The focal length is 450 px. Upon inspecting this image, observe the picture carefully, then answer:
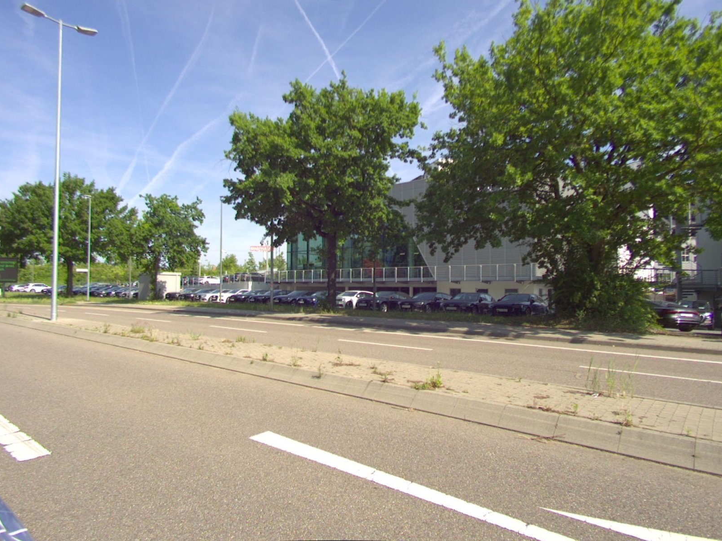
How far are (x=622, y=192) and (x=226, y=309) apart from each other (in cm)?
2222

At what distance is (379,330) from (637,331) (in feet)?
27.7

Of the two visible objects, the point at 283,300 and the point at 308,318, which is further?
the point at 283,300

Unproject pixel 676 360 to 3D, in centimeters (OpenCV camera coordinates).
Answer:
(666, 186, 989)

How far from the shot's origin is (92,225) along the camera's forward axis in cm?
4557

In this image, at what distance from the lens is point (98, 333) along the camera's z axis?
1090cm

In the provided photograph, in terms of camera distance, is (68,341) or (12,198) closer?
(68,341)

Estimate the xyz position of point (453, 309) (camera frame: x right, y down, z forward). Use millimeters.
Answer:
(4588, 1903, 22652)

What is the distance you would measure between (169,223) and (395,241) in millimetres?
21126

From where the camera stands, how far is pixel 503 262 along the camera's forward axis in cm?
3745

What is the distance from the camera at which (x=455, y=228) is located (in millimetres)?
16928

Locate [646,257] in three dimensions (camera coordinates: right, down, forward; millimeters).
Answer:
(10578, -463, 17295)

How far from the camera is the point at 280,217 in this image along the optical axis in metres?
25.1

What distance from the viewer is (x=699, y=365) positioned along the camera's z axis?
9.05 m

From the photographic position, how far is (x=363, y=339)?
1297cm

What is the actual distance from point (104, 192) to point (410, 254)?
1571 inches

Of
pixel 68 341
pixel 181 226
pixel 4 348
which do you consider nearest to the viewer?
pixel 4 348

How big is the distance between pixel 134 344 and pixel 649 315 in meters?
16.4

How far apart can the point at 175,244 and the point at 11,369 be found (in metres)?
29.2

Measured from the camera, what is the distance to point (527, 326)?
16.7m

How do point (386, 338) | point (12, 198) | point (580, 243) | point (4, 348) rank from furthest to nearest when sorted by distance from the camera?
point (12, 198) → point (580, 243) → point (386, 338) → point (4, 348)

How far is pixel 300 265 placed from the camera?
234ft

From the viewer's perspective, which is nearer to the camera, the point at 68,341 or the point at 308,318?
the point at 68,341
